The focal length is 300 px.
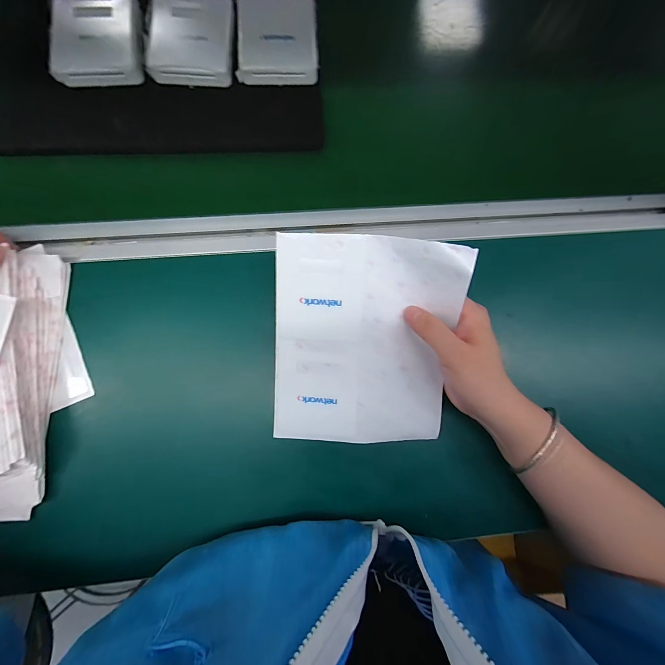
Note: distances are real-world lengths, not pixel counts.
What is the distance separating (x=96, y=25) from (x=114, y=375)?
358mm

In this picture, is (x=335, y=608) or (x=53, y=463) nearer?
(x=335, y=608)

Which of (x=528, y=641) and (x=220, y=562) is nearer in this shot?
(x=528, y=641)

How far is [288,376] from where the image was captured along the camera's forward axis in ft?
0.925

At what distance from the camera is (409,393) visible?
284 mm

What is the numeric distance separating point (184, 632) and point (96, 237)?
0.347m

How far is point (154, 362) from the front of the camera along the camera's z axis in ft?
1.031

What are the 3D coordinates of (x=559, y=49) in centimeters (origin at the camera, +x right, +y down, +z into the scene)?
(41.4, -51.6, 55.4)

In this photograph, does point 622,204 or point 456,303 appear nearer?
point 456,303

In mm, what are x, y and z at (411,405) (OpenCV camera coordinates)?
(75, 69, 288)

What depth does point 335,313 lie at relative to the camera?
0.871 feet

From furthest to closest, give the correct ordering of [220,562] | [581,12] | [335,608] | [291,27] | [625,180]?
[581,12] → [625,180] → [291,27] → [220,562] → [335,608]

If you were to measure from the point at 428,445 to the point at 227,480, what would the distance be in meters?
0.207

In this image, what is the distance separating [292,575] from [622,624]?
0.227 m

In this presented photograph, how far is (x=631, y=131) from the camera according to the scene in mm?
464

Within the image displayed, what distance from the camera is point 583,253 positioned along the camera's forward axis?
19.14 inches

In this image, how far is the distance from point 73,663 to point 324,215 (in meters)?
0.374

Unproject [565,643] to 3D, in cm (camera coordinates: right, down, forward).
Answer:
(14.7, 19.6, 19.1)

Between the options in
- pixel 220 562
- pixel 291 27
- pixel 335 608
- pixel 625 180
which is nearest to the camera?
pixel 335 608

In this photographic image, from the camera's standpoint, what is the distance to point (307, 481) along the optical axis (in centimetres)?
31.0

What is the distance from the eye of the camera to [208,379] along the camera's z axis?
0.328 metres

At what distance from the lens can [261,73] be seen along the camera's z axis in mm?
324

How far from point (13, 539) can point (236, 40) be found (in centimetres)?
52.4
